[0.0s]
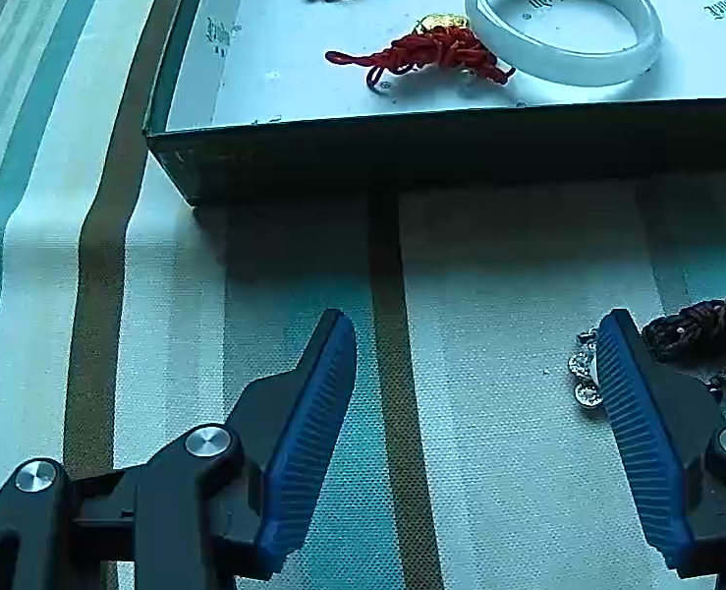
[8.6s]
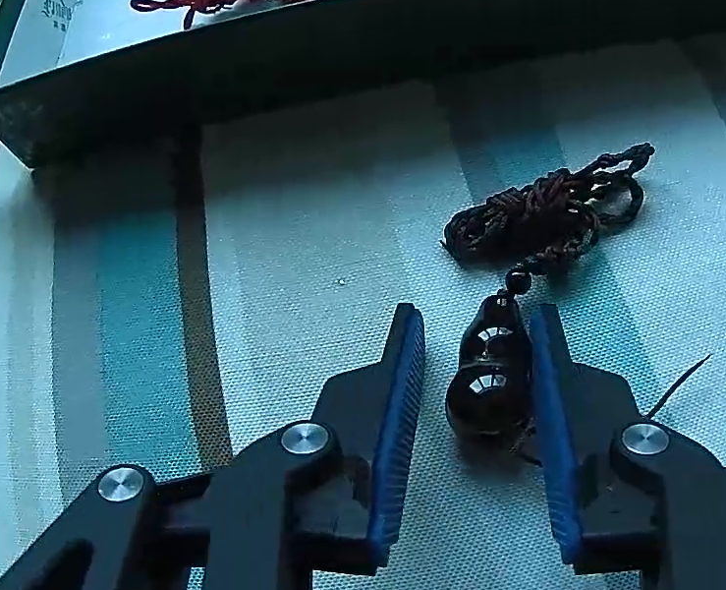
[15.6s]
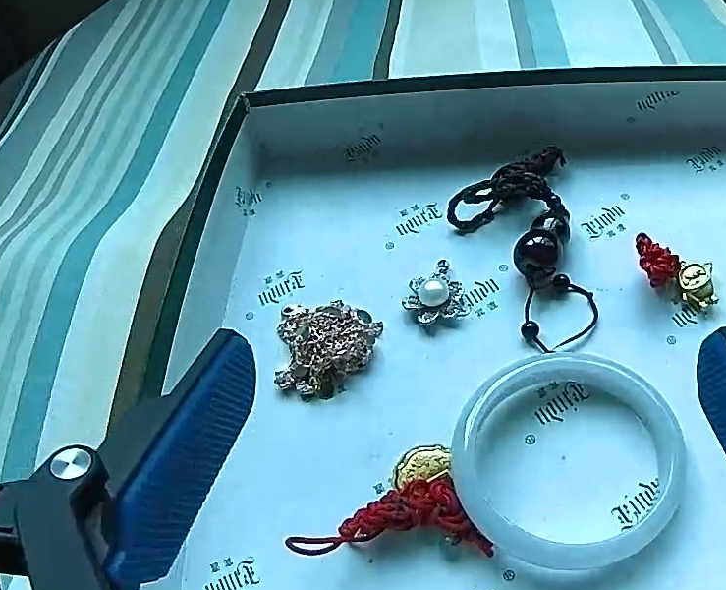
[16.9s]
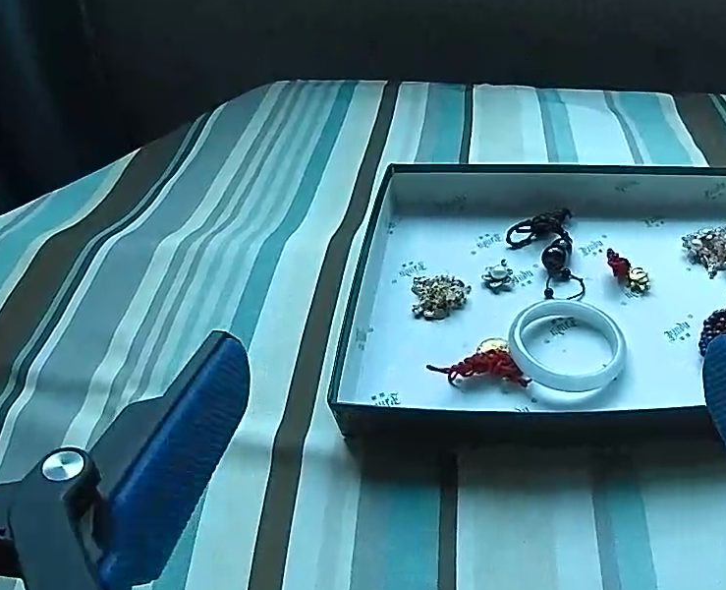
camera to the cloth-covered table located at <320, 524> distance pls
29.4 centimeters.

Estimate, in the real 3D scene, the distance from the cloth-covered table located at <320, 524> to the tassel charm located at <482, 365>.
12.6 centimeters.

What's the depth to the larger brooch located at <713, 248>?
37.1 centimeters.

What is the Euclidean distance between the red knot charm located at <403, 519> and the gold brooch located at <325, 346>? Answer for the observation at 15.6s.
6.5 centimeters.

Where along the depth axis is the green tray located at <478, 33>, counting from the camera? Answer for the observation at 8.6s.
14.3 centimeters.

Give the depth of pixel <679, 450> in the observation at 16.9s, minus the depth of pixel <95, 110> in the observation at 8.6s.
13.5 centimeters.

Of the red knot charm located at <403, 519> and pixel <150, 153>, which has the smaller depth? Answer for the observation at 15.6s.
The red knot charm located at <403, 519>.

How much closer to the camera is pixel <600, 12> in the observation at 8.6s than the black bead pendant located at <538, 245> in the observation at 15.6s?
6.3 centimeters.

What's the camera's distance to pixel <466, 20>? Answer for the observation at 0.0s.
18.7 centimeters.

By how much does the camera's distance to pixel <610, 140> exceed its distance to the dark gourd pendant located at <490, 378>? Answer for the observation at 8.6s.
3.3 centimeters.

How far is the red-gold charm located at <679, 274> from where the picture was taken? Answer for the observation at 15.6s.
19.1 centimeters.

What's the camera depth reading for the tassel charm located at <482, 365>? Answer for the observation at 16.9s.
33.4 centimeters.

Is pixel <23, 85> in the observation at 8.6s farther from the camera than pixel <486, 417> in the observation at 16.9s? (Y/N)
N.

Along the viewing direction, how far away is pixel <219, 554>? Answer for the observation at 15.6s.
17.9 centimeters.

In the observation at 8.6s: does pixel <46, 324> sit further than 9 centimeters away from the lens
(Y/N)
Y.

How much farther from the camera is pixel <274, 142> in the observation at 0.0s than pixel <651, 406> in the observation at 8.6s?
2.7 centimeters.

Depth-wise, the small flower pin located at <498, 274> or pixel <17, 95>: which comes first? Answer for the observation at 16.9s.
The small flower pin located at <498, 274>.

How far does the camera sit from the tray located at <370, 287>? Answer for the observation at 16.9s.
39.0 centimeters.

